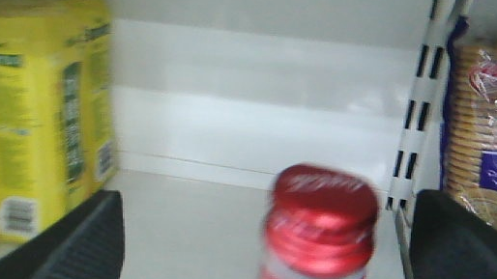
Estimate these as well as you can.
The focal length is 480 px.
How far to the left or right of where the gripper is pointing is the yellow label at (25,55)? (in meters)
left 0.159 m
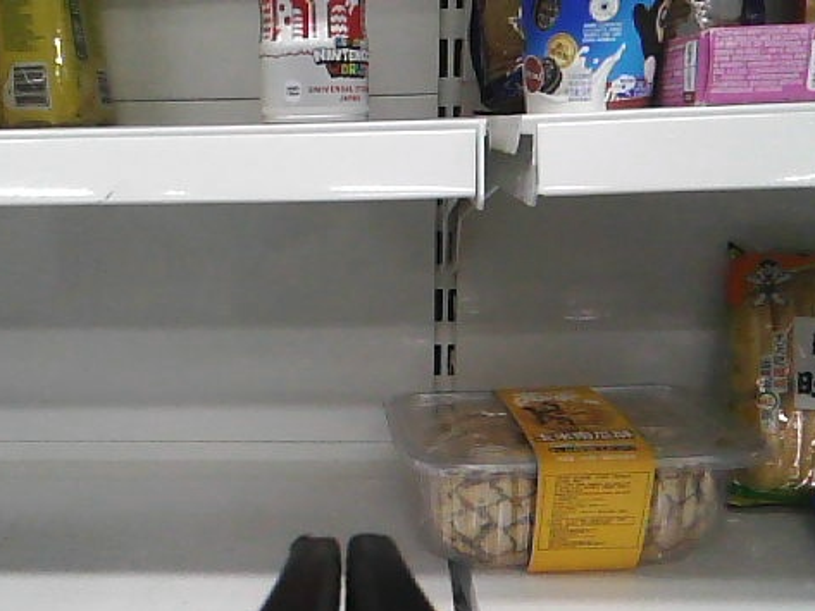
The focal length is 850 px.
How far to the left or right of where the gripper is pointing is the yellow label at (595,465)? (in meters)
right 0.159 m
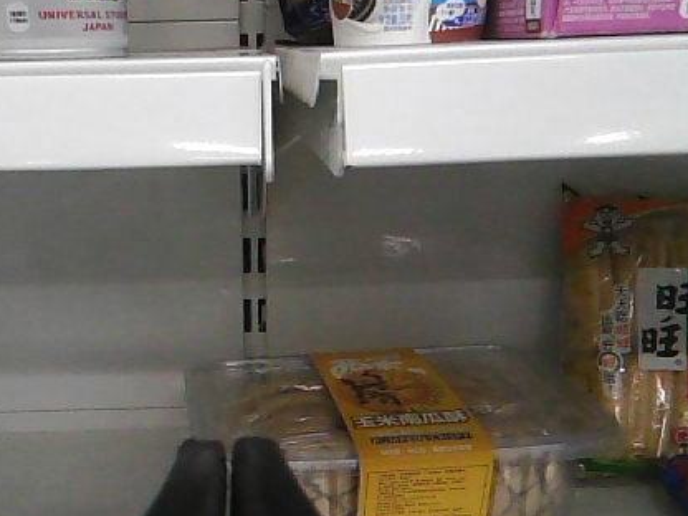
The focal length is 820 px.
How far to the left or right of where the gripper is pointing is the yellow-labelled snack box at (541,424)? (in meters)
right 0.179 m
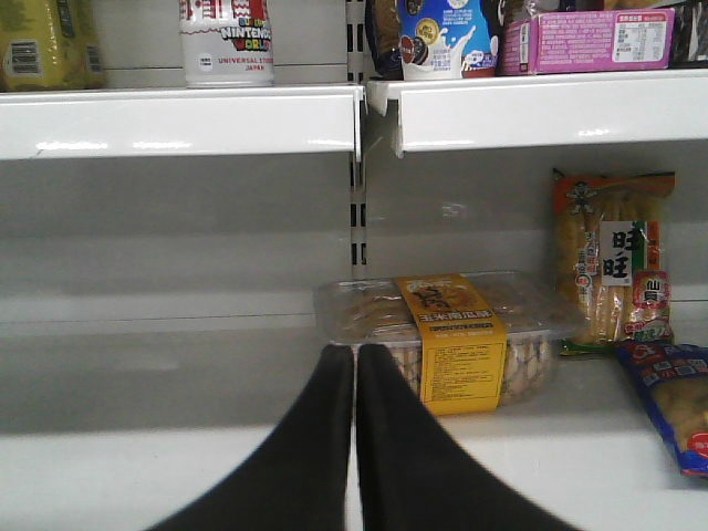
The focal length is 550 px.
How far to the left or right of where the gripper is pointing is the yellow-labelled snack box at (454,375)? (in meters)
right 0.087 m
